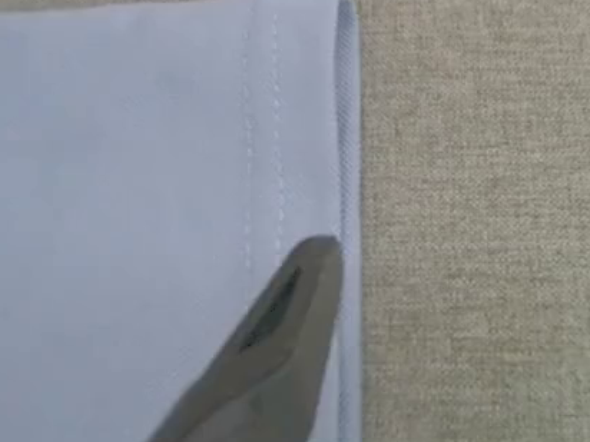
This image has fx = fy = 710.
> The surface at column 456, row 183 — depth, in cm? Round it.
Depth: 14 cm.
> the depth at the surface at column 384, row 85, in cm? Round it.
Looks like 15 cm.
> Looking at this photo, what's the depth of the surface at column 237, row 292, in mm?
It's about 141 mm away.
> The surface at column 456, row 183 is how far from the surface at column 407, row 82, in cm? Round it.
That's roughly 3 cm.
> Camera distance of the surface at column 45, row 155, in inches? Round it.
6 in.
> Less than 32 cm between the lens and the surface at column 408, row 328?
yes
